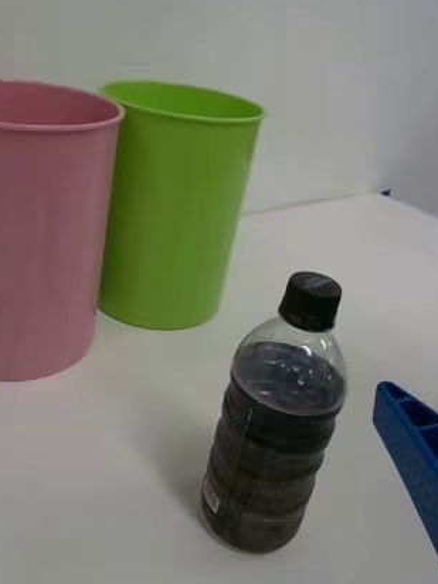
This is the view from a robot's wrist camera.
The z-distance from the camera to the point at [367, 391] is 54.7 centimeters.
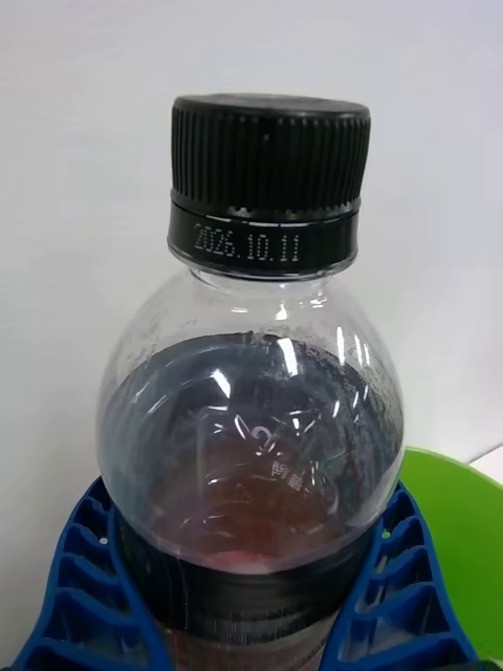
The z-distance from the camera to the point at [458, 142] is 31.8 centimeters.
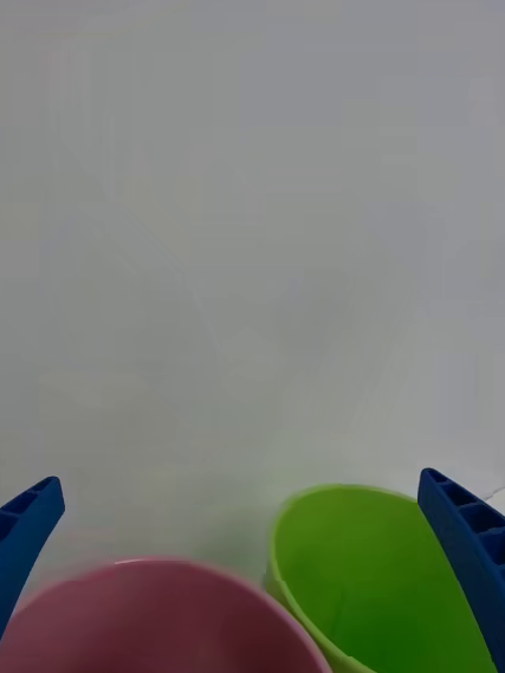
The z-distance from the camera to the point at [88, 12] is 20.2 centimeters.
